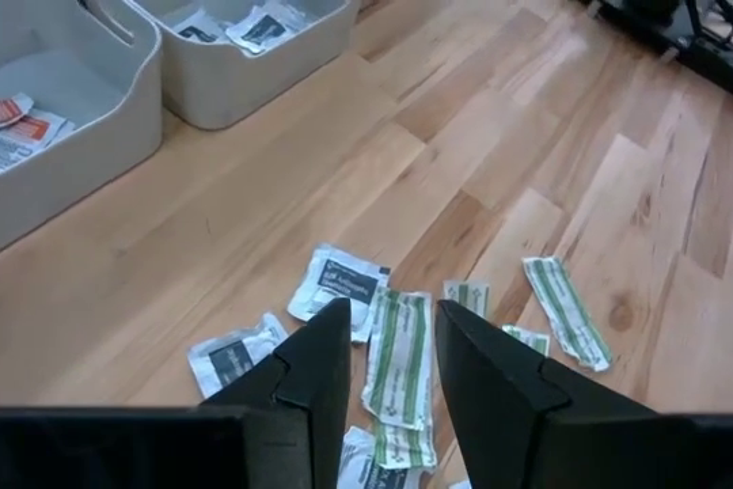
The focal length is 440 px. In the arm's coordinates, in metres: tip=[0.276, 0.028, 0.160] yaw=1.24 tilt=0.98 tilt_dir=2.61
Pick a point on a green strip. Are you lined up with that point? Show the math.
Green strip: at (387, 341)
Spot straight below the gripper: (292, 443)
Error right in the image ≈ 0.053 m
Error up in the image ≈ 0.059 m
Image right, in the arm's axes = (cos(yaw), sin(yaw)) = (cos(1.24), sin(1.24)) = (0.325, 0.946)
Image up, in the arm's axes = (-sin(yaw), cos(yaw)) = (-0.946, 0.325)
Move = error right · image right + error up · image up = 0.053 · (0.325, 0.946) + 0.059 · (-0.946, 0.325) = (-0.039, 0.069) m
New position = tip + move = (0.276, 0.028) + (-0.039, 0.069) = (0.237, 0.097) m
Distance to move = √((-0.039)² + 0.069²) = 0.079 m
Lined up (within 0.02 m)? 0.079 ≥ 0.02, so no
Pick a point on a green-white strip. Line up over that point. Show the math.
Green-white strip: at (577, 334)
Spot straight below the gripper: (292, 443)
Error right in the image ≈ 0.193 m
Error up in the image ≈ 0.078 m
Image right, in the arm's axes = (cos(yaw), sin(yaw)) = (cos(1.24), sin(1.24)) = (0.325, 0.946)
Image up, in the arm's axes = (-sin(yaw), cos(yaw)) = (-0.946, 0.325)
Move = error right · image right + error up · image up = 0.193 · (0.325, 0.946) + 0.078 · (-0.946, 0.325) = (-0.011, 0.208) m
New position = tip + move = (0.276, 0.028) + (-0.011, 0.208) = (0.265, 0.236) m
Distance to move = √((-0.011)² + 0.208²) = 0.208 m
Lined up before moving (within 0.02 m)? 0.208 ≥ 0.02, so no
